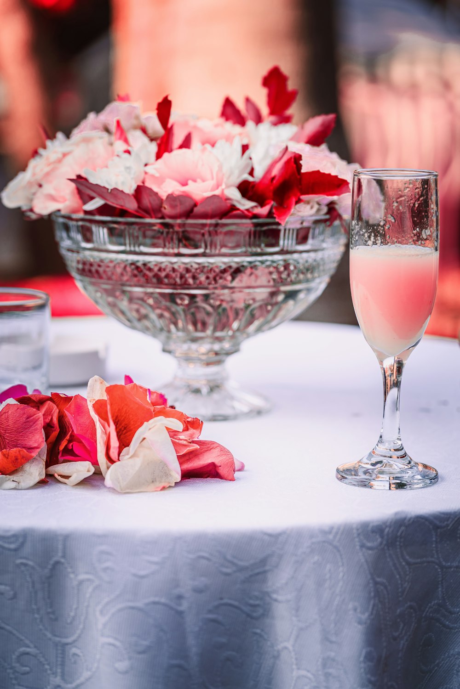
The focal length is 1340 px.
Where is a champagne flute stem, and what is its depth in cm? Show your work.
Position in the image: (391, 410)
Edges: (389, 457), (392, 356)
Apparent span = √((392 - 389)² + (457 - 356)²) = 101 px
Physical span ≈ 6.5 cm
Distance from the camera = focal length · physical span / apparent span = 1340 · 6.5 / 101 = 86.2 cm
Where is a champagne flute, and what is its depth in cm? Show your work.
Position in the image: (391, 302)
Edges: (388, 489), (396, 169)
Apparent span = √((396 - 388)² + (489 - 169)²) = 320 px
Physical span ≈ 20.1 cm
Distance from the camera = focal length · physical span / apparent span = 1340 · 20.1 / 320 = 84.2 cm
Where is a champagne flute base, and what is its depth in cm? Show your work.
Position in the image: (387, 473)
Edges: (336, 472), (437, 475)
Apparent span = √((437 - 336)² + (475 - 472)²) = 101 px
Physical span ≈ 6.4 cm
Distance from the camera = focal length · physical span / apparent span = 1340 · 6.4 / 101 = 84.9 cm
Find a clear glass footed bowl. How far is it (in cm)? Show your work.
Position in the image: (202, 289)
Edges: (70, 271), (313, 300)
Apparent span = √((313 - 70)² + (300 - 271)²) = 245 px
Physical span ≈ 18.3 cm
Distance from the camera = focal length · physical span / apparent span = 1340 · 18.3 / 245 = 100.1 cm
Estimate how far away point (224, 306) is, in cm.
99.4
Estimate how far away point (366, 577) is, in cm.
76.7
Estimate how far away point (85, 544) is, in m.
0.753
